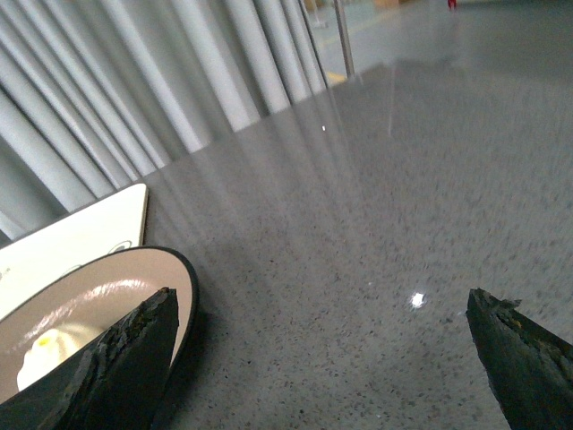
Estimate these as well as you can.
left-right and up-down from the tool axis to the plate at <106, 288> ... Left: 17.2 cm, down: 14.5 cm.
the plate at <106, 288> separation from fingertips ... 28.2 cm.
